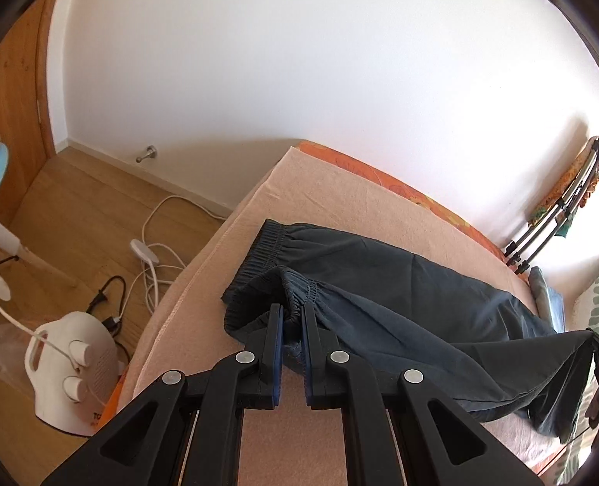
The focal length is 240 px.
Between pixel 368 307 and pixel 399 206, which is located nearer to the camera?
pixel 368 307

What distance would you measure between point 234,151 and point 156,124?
11.47 inches

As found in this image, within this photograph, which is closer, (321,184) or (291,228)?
(291,228)

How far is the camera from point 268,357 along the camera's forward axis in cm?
7.5

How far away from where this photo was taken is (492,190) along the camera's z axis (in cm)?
41.9

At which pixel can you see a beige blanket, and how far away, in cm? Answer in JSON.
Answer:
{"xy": [335, 193], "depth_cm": 36.7}

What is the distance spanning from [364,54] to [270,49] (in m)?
0.190

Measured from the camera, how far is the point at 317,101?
43.3cm

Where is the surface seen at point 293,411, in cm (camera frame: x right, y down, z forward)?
(-0.4, 13.7, 15.8)

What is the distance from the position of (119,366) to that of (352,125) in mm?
709

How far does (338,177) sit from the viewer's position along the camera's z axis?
0.407 m

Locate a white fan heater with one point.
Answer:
[75, 372]

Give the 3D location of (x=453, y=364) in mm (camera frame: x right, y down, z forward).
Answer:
(167, 129, 192)

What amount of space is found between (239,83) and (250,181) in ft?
0.893

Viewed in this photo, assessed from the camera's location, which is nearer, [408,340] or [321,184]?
[408,340]

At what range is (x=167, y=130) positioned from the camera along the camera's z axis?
56.8 centimetres

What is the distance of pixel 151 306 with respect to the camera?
0.475 meters

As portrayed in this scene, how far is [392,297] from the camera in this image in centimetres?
24.8

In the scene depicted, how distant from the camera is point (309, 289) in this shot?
0.550 ft
